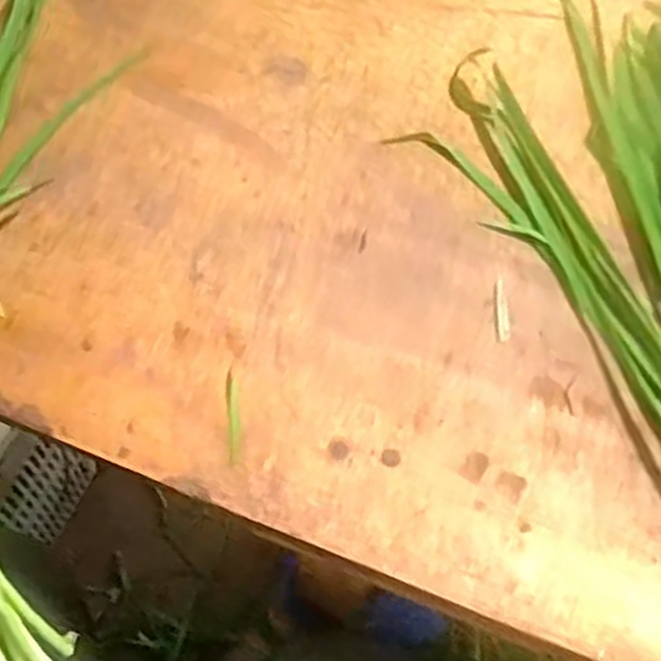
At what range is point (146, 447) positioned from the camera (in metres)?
0.37

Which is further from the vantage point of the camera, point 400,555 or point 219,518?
point 219,518

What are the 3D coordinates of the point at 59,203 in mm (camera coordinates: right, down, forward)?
(-145, -68, 430)

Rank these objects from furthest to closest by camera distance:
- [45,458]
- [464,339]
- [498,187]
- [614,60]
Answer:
[45,458] → [614,60] → [498,187] → [464,339]

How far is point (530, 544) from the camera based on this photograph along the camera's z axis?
1.162ft

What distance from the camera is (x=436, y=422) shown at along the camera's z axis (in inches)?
14.97

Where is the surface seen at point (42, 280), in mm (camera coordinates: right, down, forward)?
(-147, -25, 407)

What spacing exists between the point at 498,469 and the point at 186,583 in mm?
623

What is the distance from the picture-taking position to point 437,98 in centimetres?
47.6

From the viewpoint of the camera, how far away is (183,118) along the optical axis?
45.9 centimetres

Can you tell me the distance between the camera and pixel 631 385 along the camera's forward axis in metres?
0.39

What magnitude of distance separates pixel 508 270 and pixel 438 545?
14.7 cm

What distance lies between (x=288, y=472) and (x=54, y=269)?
0.534 feet

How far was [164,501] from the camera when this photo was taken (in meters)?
0.99

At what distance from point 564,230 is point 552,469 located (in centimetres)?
12.8

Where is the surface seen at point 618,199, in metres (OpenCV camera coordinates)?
(0.145, -0.065, 0.444)

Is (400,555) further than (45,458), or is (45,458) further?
(45,458)

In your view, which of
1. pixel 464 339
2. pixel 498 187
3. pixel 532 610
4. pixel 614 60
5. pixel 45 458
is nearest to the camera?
pixel 532 610

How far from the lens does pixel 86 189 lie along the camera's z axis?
433mm

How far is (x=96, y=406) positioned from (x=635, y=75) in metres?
0.35

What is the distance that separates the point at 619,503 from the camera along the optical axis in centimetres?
36.6

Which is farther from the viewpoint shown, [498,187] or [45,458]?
[45,458]

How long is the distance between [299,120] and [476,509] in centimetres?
23.4
